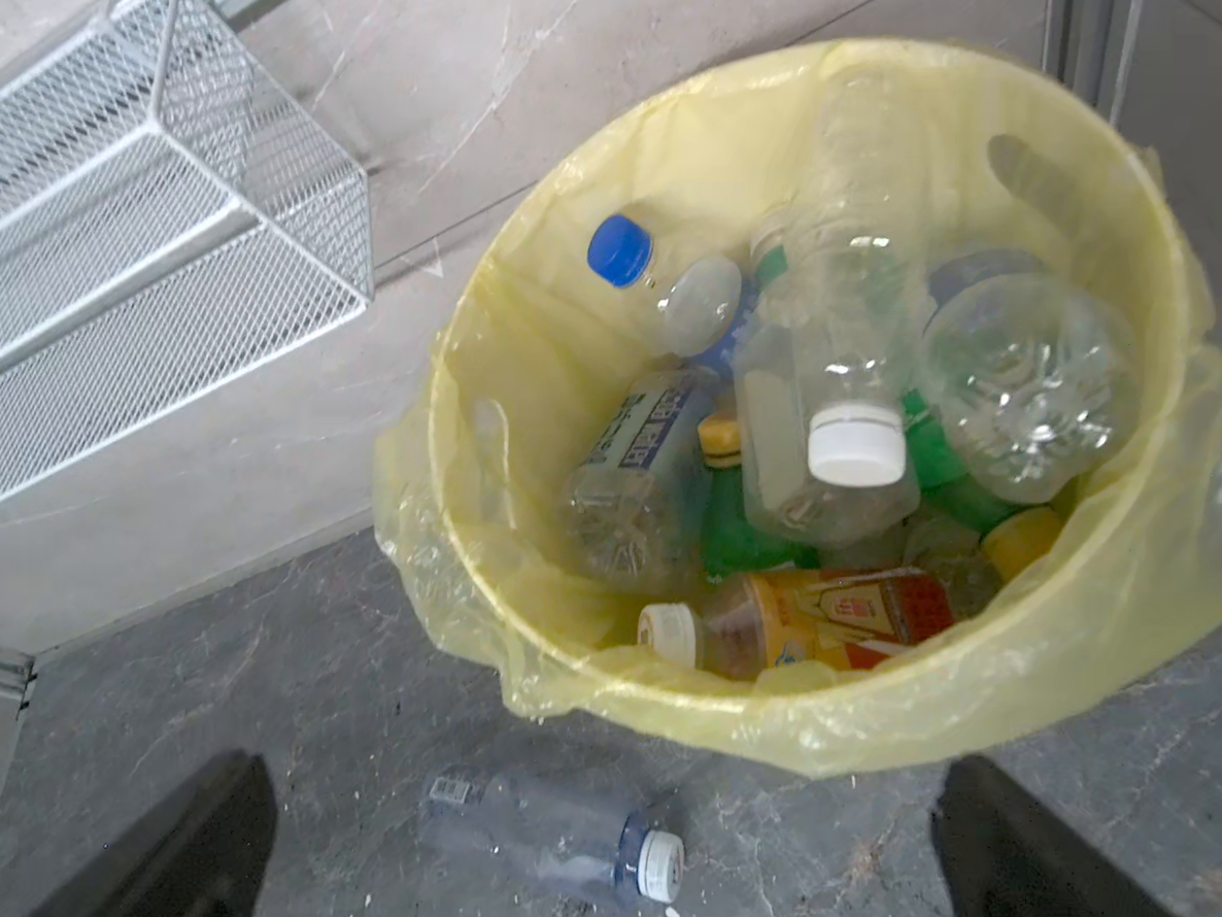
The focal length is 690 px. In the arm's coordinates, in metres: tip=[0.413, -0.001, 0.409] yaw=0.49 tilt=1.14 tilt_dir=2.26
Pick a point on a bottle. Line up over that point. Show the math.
Bottle: pixel (574, 840)
Spot straight below the gripper: (872, 891)
Error right in the image ≈ -0.162 m
Error up in the image ≈ 0.025 m
Image right, in the arm's axes = (cos(yaw), sin(yaw)) = (cos(0.49), sin(0.49)) = (0.882, 0.471)
Image up, in the arm's axes = (-sin(yaw), cos(yaw)) = (-0.471, 0.882)
Move = error right · image right + error up · image up = -0.162 · (0.882, 0.471) + 0.025 · (-0.471, 0.882) = (-0.155, -0.054) m
New position = tip + move = (0.413, -0.001) + (-0.155, -0.054) = (0.258, -0.055) m
Length of the move = √((-0.155)² + (-0.054)²) = 0.164 m
Lined up before the move (within 0.02 m)? 0.164 ≥ 0.02, so no
